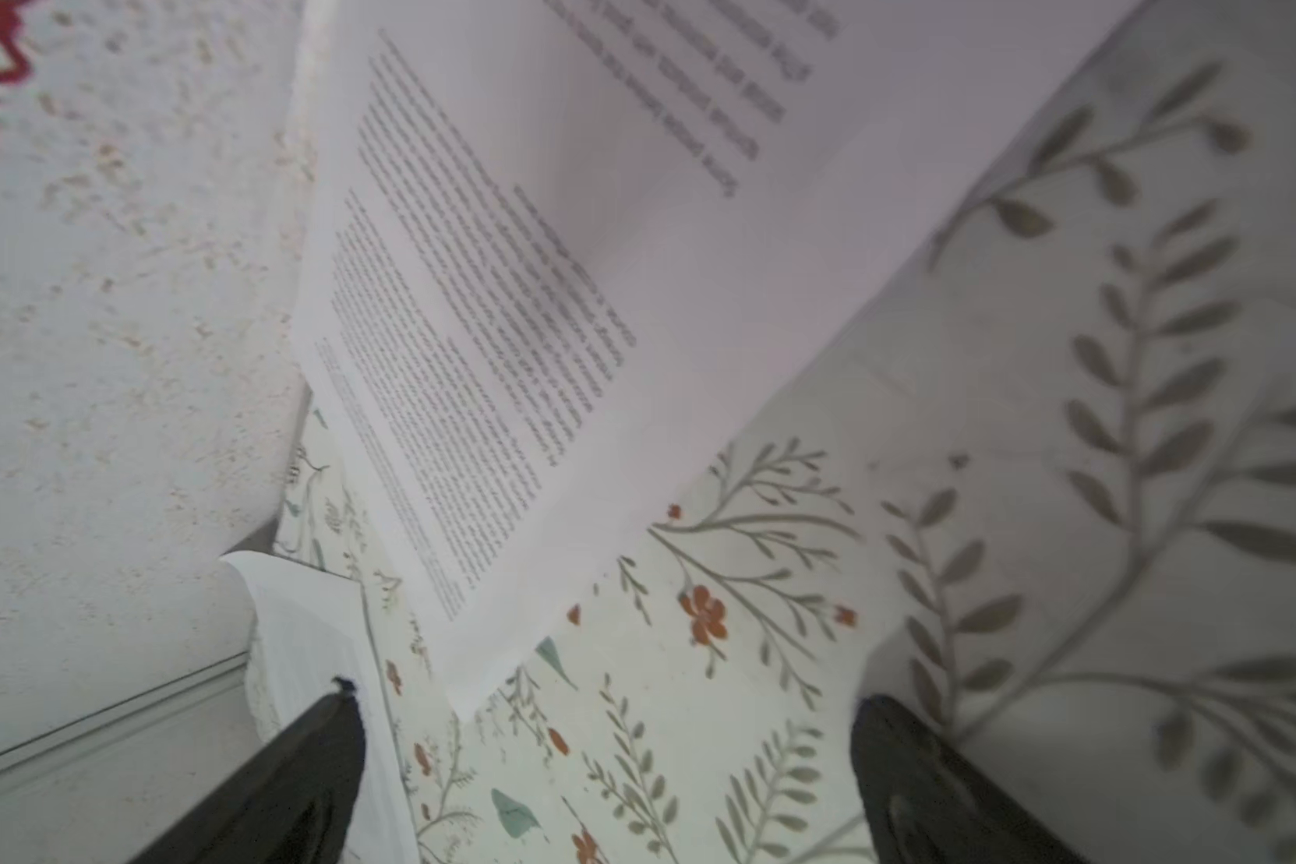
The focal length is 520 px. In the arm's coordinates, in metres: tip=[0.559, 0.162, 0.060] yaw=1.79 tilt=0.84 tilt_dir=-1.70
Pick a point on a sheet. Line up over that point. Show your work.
Sheet: at (635, 173)
Going straight down, the gripper lands at: (719, 641)
Gap right in the image ≈ -0.024 m
Gap up in the image ≈ 0.095 m
Image right, in the arm's axes = (cos(yaw), sin(yaw)) = (cos(1.79), sin(1.79)) = (-0.217, 0.976)
Image up, in the arm's axes = (-sin(yaw), cos(yaw)) = (-0.976, -0.217)
Move = gap right × image right + gap up × image up = -0.024 × (-0.217, 0.976) + 0.095 × (-0.976, -0.217) = (-0.088, -0.044) m
Goal = tip + move = (0.559, 0.162) + (-0.088, -0.044) = (0.471, 0.118) m
Distance to move = √((-0.088)² + (-0.044)²) = 0.098 m
Lined up already (within 0.02 m)? 0.098 ≥ 0.02, so no
